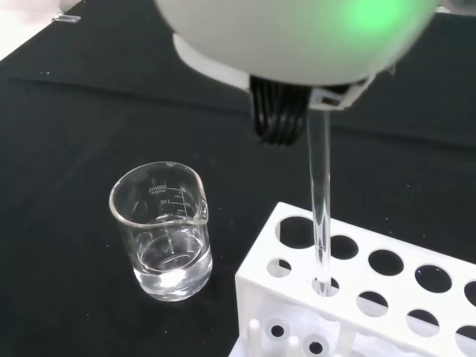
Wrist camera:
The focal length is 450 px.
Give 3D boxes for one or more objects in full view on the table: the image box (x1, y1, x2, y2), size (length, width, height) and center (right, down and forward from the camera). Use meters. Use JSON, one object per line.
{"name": "glass beaker", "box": [109, 162, 213, 301], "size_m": [0.068, 0.064, 0.100], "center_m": [-0.056, 0.046, 0.362]}

